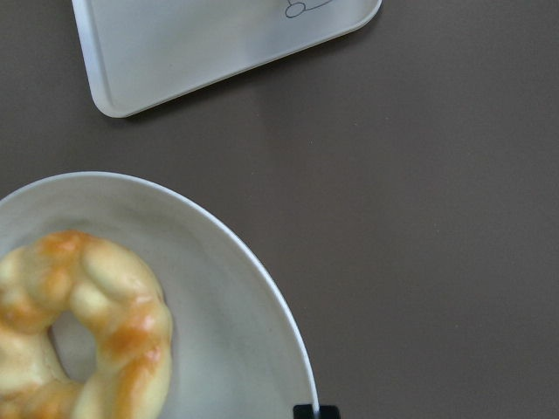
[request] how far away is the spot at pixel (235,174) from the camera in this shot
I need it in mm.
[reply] 388
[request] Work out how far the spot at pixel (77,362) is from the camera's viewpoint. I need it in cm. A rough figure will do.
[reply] 20
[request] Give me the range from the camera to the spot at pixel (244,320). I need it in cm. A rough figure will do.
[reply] 19
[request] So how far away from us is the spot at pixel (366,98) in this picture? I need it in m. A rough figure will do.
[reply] 0.35
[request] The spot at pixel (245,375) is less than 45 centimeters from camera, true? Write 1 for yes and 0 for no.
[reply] 1
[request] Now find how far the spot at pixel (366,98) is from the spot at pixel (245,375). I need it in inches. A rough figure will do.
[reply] 10
